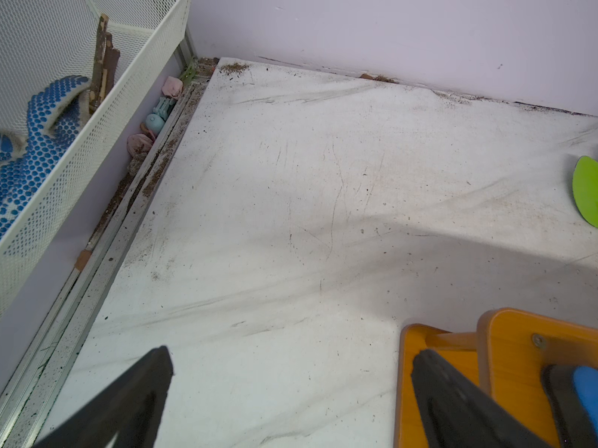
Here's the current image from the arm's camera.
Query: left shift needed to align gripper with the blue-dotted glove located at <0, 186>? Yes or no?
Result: Yes
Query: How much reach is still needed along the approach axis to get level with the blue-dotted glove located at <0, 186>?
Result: About 5.1 in along the axis.
